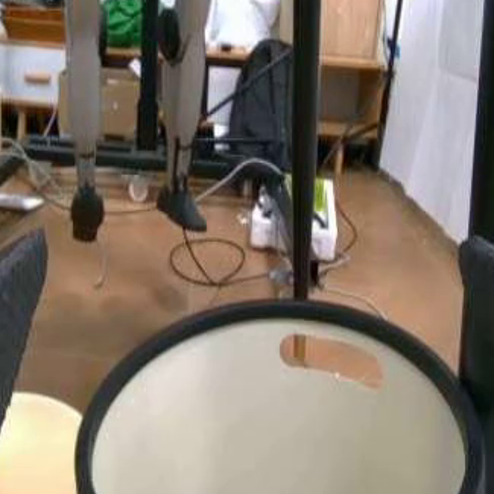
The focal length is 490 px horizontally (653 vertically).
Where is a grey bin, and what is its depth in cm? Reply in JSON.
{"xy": [274, 455], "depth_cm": 42.4}
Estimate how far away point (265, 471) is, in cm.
42.6
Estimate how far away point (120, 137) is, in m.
2.13
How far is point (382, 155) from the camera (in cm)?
225.3
